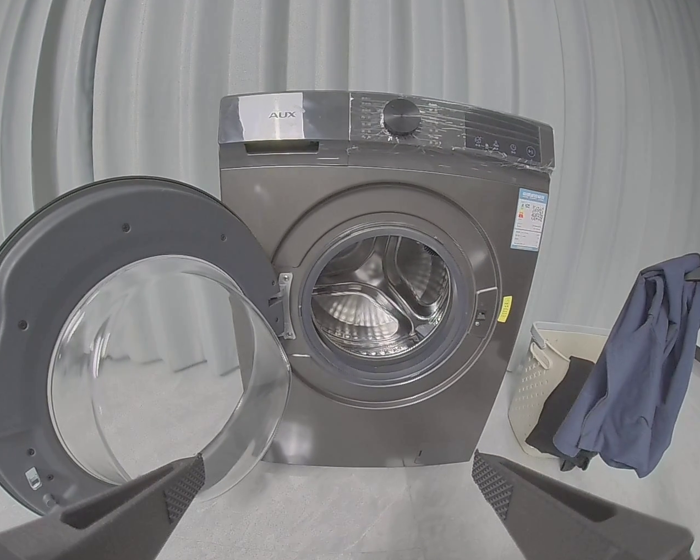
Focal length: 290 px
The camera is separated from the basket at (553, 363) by 64.3 cm.
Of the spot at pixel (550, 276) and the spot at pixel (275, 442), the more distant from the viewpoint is the spot at pixel (550, 276).
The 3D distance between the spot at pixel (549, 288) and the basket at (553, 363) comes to 54.3 cm.
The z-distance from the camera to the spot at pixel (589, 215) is 99.3 cm.
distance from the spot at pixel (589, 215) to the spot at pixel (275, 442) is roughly 141.7 cm
